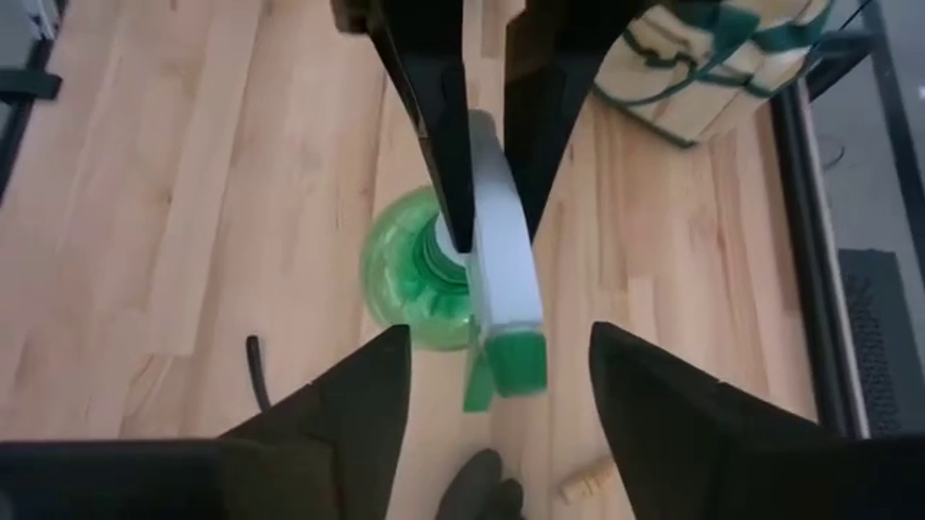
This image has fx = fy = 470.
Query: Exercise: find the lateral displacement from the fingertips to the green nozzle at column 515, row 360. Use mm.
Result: 3 mm to the right
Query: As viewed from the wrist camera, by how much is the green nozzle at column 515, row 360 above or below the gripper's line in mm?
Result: 5 mm down
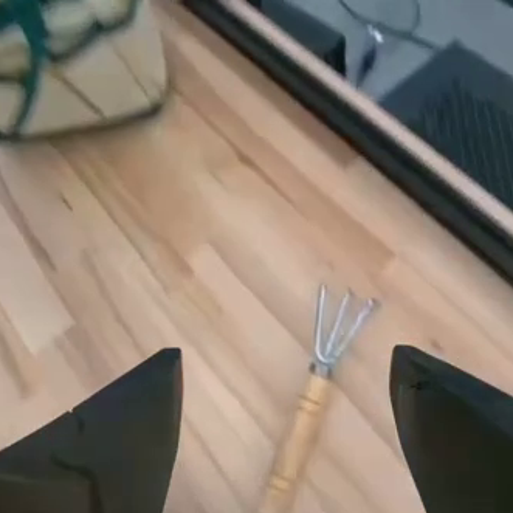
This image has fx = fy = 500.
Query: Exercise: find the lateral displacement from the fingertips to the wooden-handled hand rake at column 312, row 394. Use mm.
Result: 33 mm to the right
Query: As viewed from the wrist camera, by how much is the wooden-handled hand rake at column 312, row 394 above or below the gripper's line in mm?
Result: 120 mm down
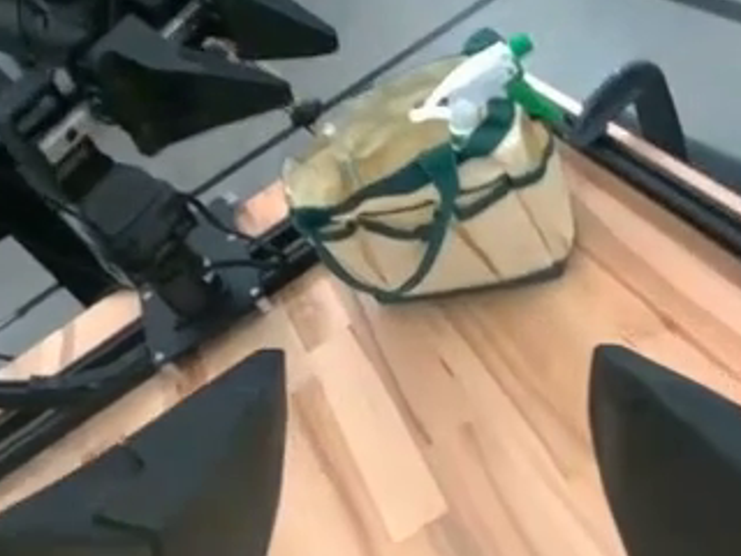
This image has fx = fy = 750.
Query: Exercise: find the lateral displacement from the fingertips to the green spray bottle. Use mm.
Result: 64 mm to the right
